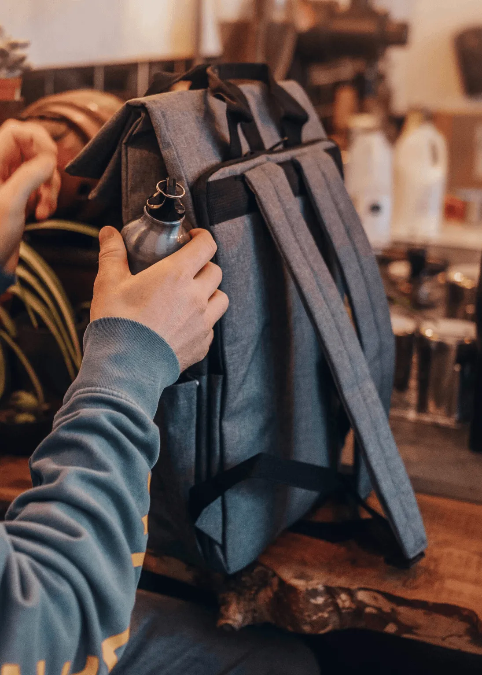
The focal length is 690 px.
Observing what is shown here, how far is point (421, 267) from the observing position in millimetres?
1545

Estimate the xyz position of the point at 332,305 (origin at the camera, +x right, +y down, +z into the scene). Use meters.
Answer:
(0.11, -0.04, 0.81)

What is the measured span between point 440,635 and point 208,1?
1.82m

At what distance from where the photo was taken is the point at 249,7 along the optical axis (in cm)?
208

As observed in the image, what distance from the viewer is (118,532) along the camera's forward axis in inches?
20.6

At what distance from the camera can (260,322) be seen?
80 centimetres

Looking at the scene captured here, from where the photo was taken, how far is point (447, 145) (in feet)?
9.85

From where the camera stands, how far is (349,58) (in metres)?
2.45

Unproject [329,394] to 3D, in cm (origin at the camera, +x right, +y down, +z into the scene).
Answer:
(12, 8, 91)

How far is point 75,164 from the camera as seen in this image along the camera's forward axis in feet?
2.56

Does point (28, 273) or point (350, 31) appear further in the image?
point (350, 31)

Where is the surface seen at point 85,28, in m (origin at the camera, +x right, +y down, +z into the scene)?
(-0.34, -0.68, 1.51)

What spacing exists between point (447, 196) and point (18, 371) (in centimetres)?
222

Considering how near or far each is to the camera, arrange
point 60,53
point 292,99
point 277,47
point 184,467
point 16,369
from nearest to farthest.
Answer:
1. point 184,467
2. point 292,99
3. point 16,369
4. point 60,53
5. point 277,47

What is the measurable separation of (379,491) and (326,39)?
1811 mm

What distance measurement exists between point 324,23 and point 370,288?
1.61 meters

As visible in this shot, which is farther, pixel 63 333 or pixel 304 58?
pixel 304 58

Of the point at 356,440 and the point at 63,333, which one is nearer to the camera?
the point at 356,440

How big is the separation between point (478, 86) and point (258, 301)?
10.2 feet

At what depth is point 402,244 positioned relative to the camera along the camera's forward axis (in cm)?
226

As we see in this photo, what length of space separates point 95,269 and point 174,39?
3.83 feet

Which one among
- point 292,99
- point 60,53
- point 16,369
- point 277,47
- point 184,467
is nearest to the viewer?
point 184,467

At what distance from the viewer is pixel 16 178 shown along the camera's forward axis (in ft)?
2.63
